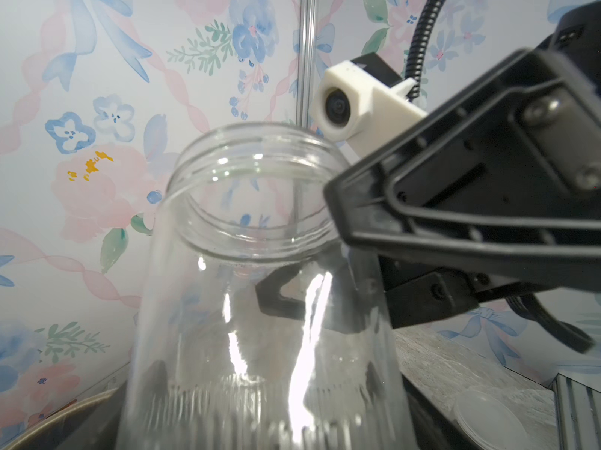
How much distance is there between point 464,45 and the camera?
53.9cm

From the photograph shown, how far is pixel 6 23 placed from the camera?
0.300m

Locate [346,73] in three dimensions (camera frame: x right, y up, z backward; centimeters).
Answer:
(2.4, 7.8, -14.2)

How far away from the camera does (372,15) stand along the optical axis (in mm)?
623

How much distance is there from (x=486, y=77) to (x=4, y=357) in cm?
65.8

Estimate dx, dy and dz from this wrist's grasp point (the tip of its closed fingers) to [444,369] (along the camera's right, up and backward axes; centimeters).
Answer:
(32.4, -24.9, -49.2)

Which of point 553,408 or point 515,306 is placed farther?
point 553,408

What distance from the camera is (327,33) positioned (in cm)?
70.1

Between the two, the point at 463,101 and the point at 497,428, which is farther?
the point at 497,428

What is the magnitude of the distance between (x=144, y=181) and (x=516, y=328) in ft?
2.888

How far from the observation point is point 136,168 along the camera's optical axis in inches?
18.46

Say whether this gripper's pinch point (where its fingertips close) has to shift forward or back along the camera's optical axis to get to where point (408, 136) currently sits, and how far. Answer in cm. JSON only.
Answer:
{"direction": "back", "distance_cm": 2.5}

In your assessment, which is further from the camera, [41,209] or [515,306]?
[41,209]

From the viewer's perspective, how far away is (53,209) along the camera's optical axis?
376 mm

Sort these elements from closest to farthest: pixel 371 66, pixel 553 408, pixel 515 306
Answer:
pixel 515 306 → pixel 371 66 → pixel 553 408

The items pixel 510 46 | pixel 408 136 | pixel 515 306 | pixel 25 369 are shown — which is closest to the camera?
pixel 408 136

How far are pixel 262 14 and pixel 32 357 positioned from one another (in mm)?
819

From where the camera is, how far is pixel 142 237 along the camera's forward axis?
1.660 ft

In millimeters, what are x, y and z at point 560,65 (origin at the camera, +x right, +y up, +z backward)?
(62, 36, -68)

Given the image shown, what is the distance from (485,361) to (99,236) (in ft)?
2.854

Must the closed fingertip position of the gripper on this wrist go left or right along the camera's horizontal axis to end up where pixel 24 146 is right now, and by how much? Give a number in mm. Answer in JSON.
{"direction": "left", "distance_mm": 398}

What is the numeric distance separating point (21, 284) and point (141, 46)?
428 millimetres

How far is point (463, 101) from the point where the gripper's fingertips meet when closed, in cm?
10.0

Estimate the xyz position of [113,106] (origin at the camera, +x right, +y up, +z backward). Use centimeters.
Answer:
(-33.0, 19.6, -41.5)

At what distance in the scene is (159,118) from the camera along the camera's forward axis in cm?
48.2

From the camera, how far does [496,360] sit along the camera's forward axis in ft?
2.212

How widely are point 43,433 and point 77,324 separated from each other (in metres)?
0.332
